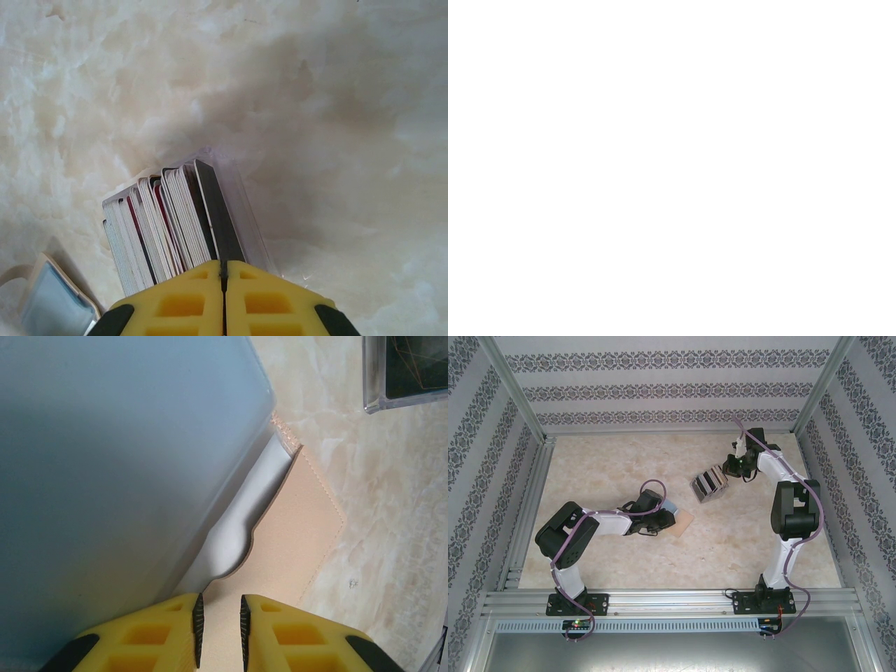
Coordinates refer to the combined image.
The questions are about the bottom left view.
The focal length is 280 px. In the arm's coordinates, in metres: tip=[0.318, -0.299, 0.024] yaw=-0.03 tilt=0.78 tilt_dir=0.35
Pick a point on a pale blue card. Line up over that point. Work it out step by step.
Pale blue card: at (104, 476)
Going straight down, the gripper lands at: (205, 596)
Error right in the image: about -0.032 m
Error up in the image: about 0.045 m
Image right, in the arm's axes = (cos(yaw), sin(yaw)) = (cos(-0.03), sin(-0.03)) = (1.000, -0.030)
Image up, in the arm's axes = (-sin(yaw), cos(yaw)) = (0.030, 1.000)
Move = error right * image right + error up * image up = -0.032 * (1.000, -0.030) + 0.045 * (0.030, 1.000) = (-0.031, 0.046) m
Goal = tip + move = (0.318, -0.299) + (-0.031, 0.046) = (0.287, -0.253) m
Distance to move = sqrt((-0.031)^2 + 0.046^2) = 0.055 m
Lined up to begin with (within 0.02 m)? 0.055 >= 0.02, so no
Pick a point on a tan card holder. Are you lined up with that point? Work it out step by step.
Tan card holder: at (293, 538)
Going straight down, the gripper lands at: (205, 596)
Error right in the image: about 0.054 m
Error up in the image: about 0.012 m
Image right, in the arm's axes = (cos(yaw), sin(yaw)) = (cos(-0.03), sin(-0.03)) = (1.000, -0.030)
Image up, in the arm's axes = (-sin(yaw), cos(yaw)) = (0.030, 1.000)
Move = error right * image right + error up * image up = 0.054 * (1.000, -0.030) + 0.012 * (0.030, 1.000) = (0.054, 0.010) m
Goal = tip + move = (0.318, -0.299) + (0.054, 0.010) = (0.372, -0.289) m
Distance to move = sqrt(0.054^2 + 0.010^2) = 0.055 m
Lined up (within 0.02 m)? 0.055 >= 0.02, so no
